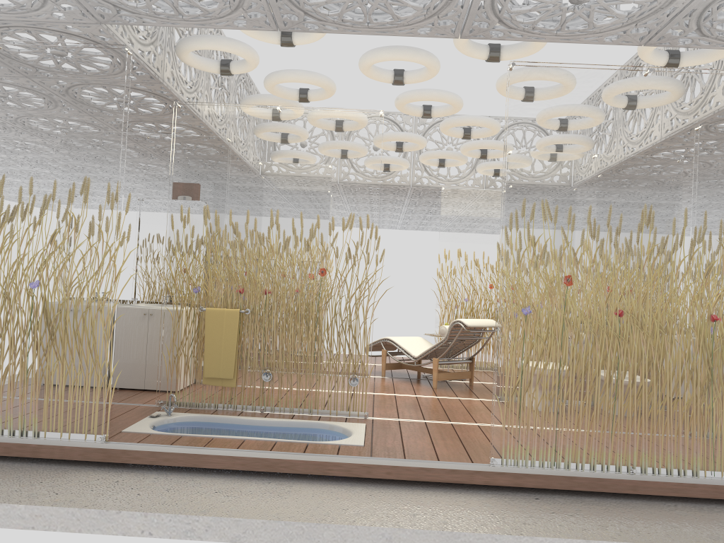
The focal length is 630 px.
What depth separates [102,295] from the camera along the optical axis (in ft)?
13.4

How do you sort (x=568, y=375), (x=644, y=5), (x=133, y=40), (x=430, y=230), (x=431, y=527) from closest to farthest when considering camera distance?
(x=431, y=527), (x=644, y=5), (x=568, y=375), (x=133, y=40), (x=430, y=230)

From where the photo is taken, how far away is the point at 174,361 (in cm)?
531

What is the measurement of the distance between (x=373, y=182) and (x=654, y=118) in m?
2.21

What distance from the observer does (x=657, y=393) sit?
3.97 m

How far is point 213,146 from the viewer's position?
17.6ft

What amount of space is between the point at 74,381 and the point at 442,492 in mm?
2471

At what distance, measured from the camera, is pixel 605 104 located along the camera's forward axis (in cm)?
402

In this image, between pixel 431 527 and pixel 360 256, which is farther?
pixel 360 256

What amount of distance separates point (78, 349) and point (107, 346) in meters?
0.19

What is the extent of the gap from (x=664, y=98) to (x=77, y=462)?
14.8 feet

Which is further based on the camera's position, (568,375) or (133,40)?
(133,40)

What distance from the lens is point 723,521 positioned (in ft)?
12.1

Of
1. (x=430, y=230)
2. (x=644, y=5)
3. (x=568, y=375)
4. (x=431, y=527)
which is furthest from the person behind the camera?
(x=430, y=230)

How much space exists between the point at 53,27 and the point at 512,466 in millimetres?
4300

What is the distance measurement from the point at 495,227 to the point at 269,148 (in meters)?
4.57

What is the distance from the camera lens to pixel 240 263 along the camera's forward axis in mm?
5314

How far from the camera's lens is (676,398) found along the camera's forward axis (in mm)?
3962

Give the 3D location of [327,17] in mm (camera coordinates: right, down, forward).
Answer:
(-217, -1609, 3970)

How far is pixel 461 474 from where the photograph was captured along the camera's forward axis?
400cm

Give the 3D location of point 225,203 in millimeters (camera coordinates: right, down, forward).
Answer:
(-1163, -580, 5332)

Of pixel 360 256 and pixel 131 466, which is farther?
pixel 360 256

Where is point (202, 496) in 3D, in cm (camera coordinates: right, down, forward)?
(-93, 131, 364)
